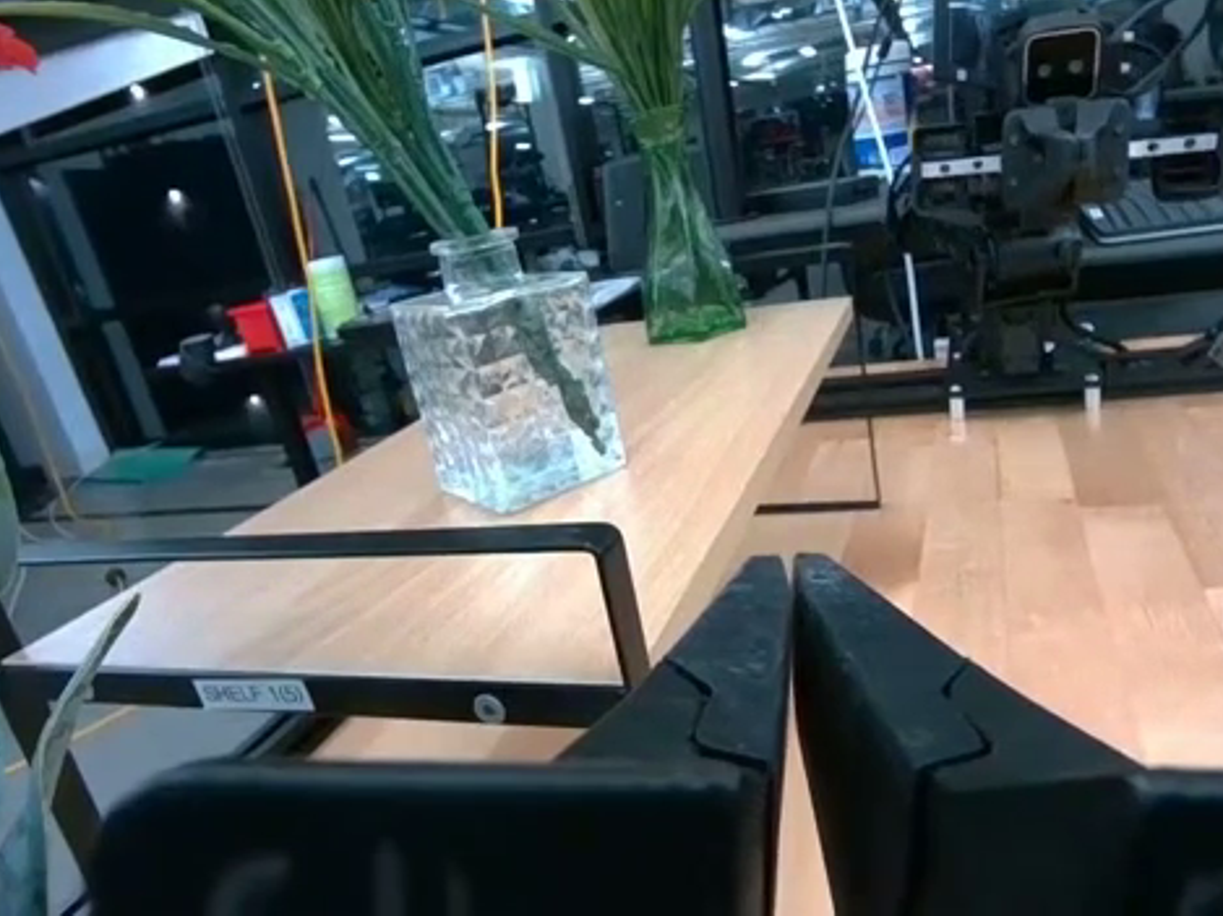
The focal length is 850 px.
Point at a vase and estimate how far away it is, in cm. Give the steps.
Position in the image: (501, 340)
Endpoints: (475, 238), (540, 499)
Apparent span = sqrt((540 - 475)**2 + (499 - 238)**2) = 269 px
Actual span ~ 8.8 cm
Depth = focal length * actual span / apparent span = 850 * 8.8 / 269 = 27.8 cm
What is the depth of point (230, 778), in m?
0.036
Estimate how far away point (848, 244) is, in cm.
104.5
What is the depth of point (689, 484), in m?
0.284
